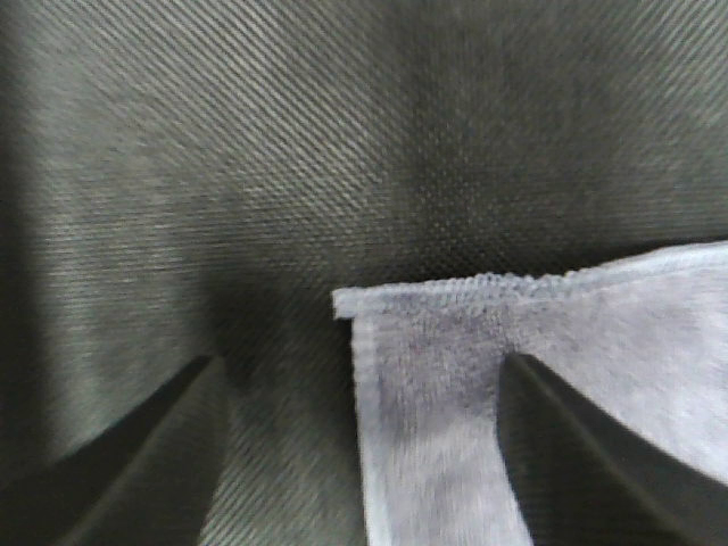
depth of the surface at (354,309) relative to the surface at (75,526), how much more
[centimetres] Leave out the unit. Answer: 6.3
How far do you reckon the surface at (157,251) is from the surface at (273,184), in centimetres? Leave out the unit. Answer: 3.0
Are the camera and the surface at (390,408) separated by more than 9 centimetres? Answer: Yes.
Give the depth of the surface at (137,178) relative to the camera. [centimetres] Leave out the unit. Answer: 12.4
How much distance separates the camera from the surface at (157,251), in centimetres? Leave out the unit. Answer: 12.6
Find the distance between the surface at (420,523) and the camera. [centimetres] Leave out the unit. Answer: 12.8
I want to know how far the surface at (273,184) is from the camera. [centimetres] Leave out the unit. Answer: 12.3
